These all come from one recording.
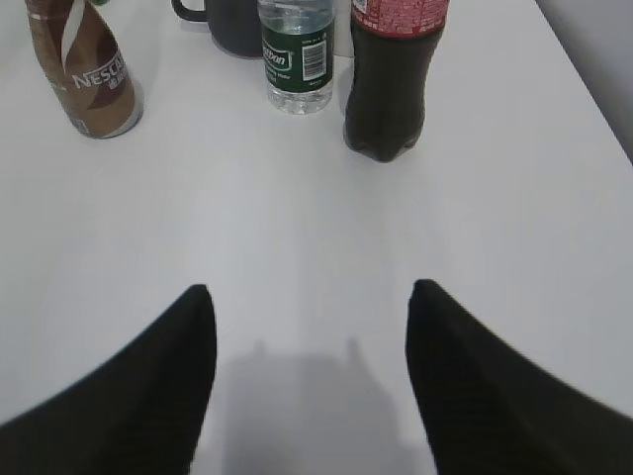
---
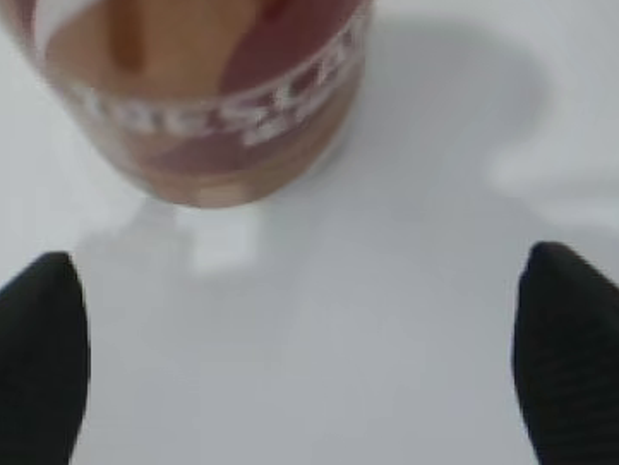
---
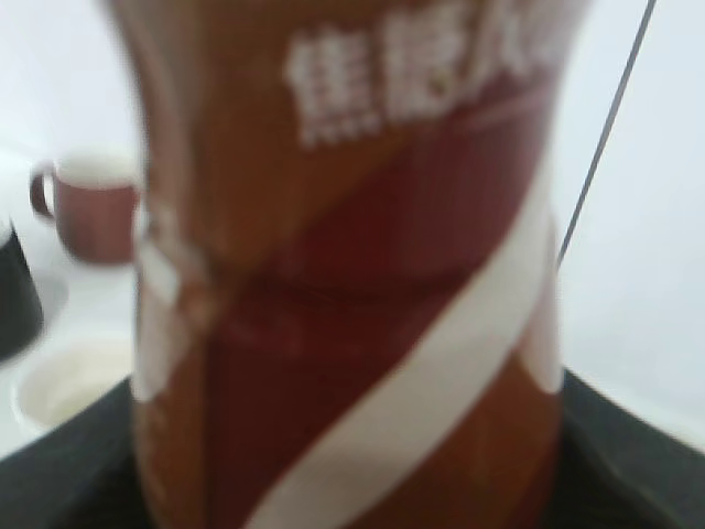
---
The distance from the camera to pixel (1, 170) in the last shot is 599 millimetres.
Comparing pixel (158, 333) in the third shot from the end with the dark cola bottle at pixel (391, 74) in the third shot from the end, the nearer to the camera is pixel (158, 333) in the third shot from the end.
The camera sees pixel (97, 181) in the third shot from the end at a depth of 371 millimetres.
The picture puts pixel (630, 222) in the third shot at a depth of 387 millimetres.
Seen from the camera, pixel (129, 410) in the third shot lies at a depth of 82 millimetres.
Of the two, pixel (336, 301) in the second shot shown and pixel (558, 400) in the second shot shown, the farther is pixel (336, 301) in the second shot shown.
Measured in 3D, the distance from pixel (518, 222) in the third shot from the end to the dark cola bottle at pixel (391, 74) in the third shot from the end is 137 millimetres.
